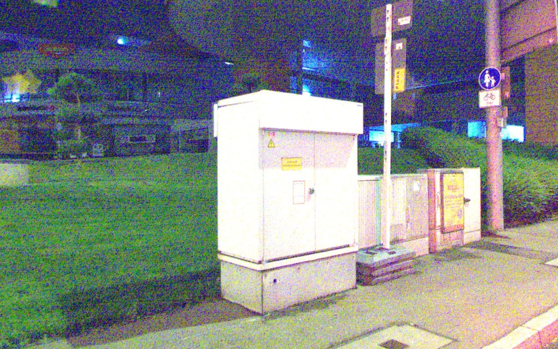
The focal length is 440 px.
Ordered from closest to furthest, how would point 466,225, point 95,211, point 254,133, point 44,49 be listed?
1. point 254,133
2. point 95,211
3. point 466,225
4. point 44,49

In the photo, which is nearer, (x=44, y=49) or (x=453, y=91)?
(x=453, y=91)

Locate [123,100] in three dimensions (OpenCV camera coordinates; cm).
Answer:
(-1679, -775, 4942)

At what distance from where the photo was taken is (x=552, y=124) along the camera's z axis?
2397cm

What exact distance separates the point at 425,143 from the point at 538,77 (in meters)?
14.6

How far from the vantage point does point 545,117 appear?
24269 mm

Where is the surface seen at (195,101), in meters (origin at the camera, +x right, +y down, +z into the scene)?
(-9.66, -8.29, 52.85)

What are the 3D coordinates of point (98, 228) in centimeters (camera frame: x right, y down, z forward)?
(-227, 65, 585)

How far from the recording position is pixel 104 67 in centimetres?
4895

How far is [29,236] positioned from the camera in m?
5.30

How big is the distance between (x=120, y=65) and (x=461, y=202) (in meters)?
48.4

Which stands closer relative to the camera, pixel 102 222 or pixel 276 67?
pixel 102 222

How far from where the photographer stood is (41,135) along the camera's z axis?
60.2 metres

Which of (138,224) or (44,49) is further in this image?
(44,49)

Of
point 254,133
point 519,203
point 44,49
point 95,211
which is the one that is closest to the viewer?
point 254,133

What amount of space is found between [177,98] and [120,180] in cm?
5620

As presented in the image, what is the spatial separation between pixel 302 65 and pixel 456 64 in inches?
651

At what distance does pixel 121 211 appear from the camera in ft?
21.6

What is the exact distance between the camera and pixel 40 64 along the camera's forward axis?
161 ft

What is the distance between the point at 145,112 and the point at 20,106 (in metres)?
13.1

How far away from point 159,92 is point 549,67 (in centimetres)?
4920

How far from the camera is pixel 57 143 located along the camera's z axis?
1226 centimetres

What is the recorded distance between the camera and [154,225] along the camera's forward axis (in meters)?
6.24
